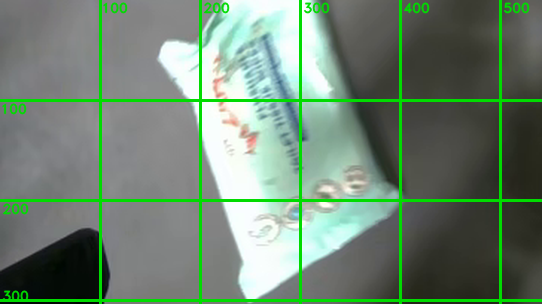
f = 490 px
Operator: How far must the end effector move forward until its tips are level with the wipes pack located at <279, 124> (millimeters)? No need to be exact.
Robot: 121 mm
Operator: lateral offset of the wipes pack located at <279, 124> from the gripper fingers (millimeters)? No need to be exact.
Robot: left by 23 mm
